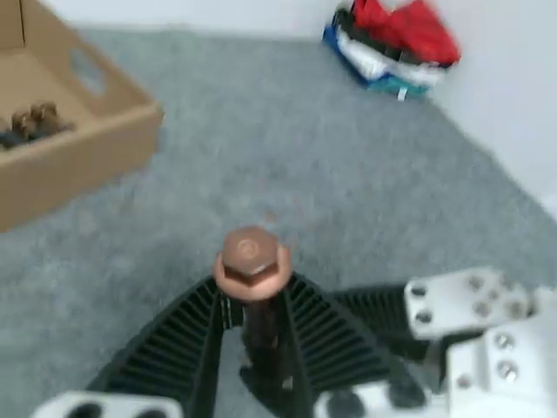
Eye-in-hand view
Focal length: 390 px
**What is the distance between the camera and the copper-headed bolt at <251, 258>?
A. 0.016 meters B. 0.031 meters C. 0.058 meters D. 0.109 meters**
D

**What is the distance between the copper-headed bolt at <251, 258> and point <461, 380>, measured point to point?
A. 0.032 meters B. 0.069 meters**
B

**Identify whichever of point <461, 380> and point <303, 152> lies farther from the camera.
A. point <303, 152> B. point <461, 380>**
A

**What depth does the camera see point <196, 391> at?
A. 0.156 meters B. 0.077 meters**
B

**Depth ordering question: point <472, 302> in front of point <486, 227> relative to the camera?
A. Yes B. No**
A

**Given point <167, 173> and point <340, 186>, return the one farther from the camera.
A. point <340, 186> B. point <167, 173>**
A

